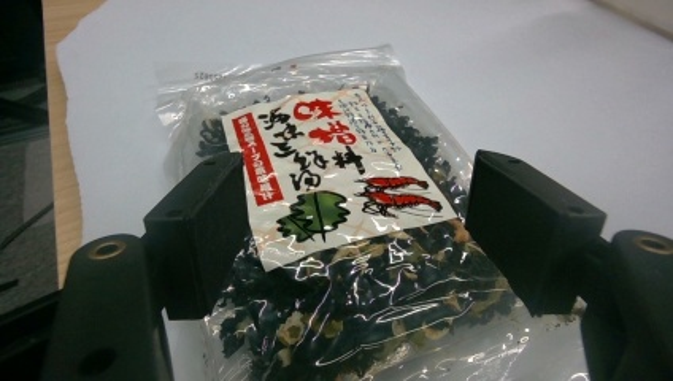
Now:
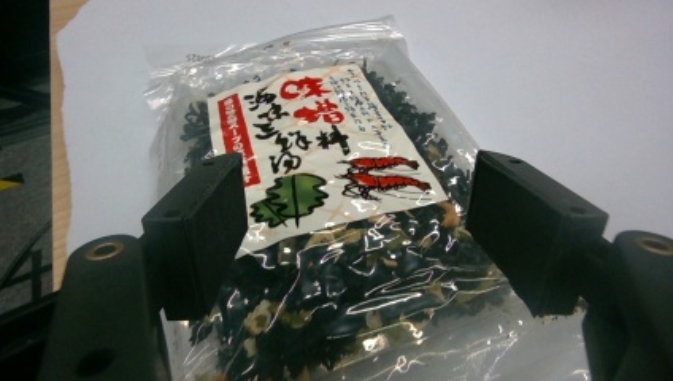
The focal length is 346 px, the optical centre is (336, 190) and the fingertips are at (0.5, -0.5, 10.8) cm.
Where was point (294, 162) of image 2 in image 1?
[314, 180]
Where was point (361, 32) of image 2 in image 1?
[362, 59]
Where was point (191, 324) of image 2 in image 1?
[222, 336]
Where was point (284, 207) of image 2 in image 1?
[310, 222]
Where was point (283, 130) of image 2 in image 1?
[300, 150]
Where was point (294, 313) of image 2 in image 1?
[326, 323]
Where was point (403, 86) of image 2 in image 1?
[406, 111]
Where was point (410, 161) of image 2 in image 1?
[420, 181]
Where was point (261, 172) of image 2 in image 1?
[283, 188]
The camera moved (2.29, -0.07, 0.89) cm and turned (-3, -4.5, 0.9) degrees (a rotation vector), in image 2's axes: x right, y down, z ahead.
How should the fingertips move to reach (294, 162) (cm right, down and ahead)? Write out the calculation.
In image 1: (314, 180)
Lens distortion: small
Without the rotation = (314, 180) rotated by (3, 4.5, -0.9) degrees = (341, 162)
Disparity in x = 341 - 294 = 47 px
Pixels from centre = 341 - 336 = 5 px
Depth = (focal length * move right - pixels from centre * move ahead) / disparity = (346 * 2.29 - 5 * 0.89) / 47 = (792.34 - 4.45) / 47 = 787.89 / 47 = 16.8 cm
Right of the camera = (x - centre x) * depth / focal length = (294 - 336) * 16.8 / 346 = -2.0 cm
Down from the camera = (y - centre y) * depth / focal length = (162 - 190) * 16.8 / 346 = -1.4 cm
Offset = (right, down, depth) - fingertips = (-2.0, -1.4, 16.8) - (0.5, -0.5, 10.8) = (-2.5, -0.9, 6.0) cm
If I closed now, would that point be between the fingertips? no
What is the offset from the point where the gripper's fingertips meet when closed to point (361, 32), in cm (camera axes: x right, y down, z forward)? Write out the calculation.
In image 1: (362, 59)
Lens distortion: small
Without the rotation = (362, 59) rotated by (3, 4.5, -0.9) degrees = (388, 36)
Disparity in x = 388 - 361 = 27 px
Pixels from centre = 388 - 336 = 52 px
Depth = (focal length * move right - pixels from centre * move ahead) / disparity = (346 * 2.29 - 52 * 0.89) / 27 = (792.34 - 46.28) / 27 = 746.06 / 27 = 27.6 cm
Right of the camera = (x - centre x) * depth / focal length = (361 - 336) * 27.6 / 346 = 2.0 cm
Down from the camera = (y - centre y) * depth / focal length = (32 - 190) * 27.6 / 346 = -12.6 cm
Offset = (right, down, depth) - fingertips = (2.0, -12.6, 27.6) - (0.5, -0.5, 10.8) = (1.5, -12.1, 16.8) cm
If I closed now, would that point be between the fingertips? no
